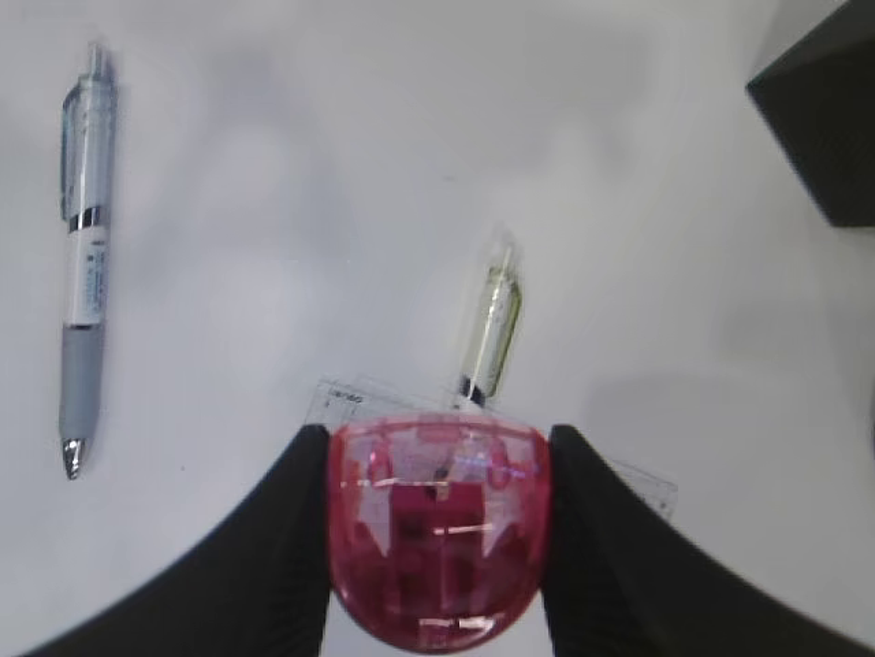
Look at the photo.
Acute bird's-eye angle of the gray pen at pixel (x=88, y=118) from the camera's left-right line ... 85 degrees
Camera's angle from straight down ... 11 degrees
